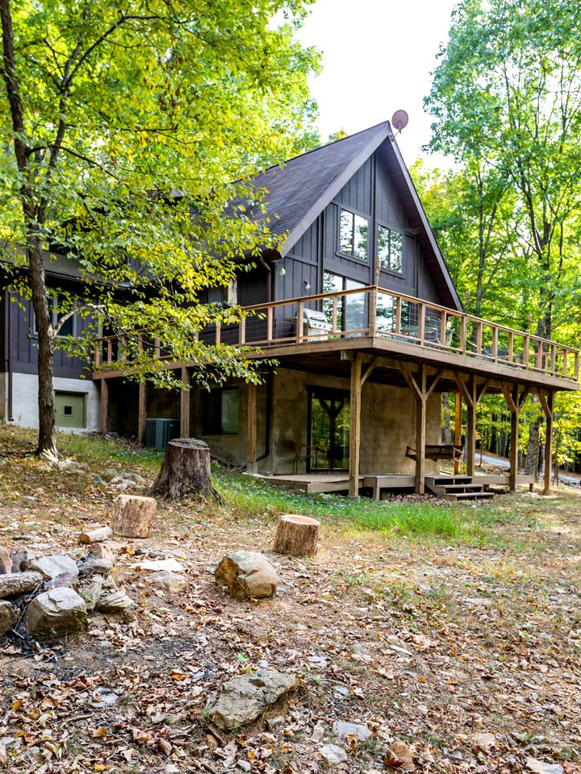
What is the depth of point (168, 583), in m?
4.44
